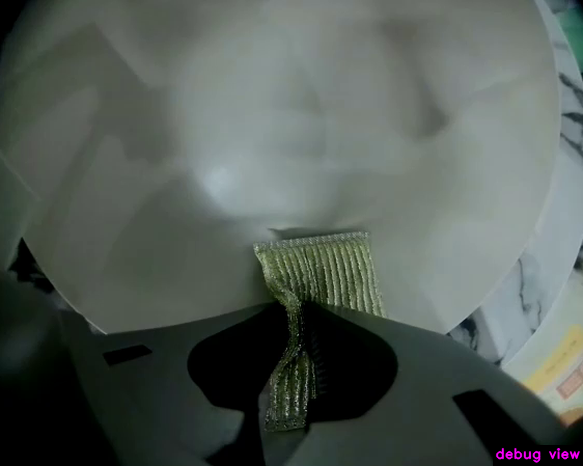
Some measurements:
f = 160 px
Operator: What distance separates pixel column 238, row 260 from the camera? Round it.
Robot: It's roughly 4 inches from the lens.
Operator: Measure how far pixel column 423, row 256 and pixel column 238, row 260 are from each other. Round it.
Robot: Roughly 5 inches in a straight line.
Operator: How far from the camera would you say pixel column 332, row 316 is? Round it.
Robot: It's roughly 3 inches from the lens.
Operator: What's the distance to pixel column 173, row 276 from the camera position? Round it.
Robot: Somewhere near 3 inches.
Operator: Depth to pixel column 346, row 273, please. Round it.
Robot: Depth: 4 inches.
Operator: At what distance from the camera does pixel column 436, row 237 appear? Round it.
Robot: It's 3 inches away.
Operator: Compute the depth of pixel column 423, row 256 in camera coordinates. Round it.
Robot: It's 3 inches away.
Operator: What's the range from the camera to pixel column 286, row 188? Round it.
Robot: Depth: 4 inches.
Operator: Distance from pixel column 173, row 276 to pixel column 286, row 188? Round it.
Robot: ~4 inches
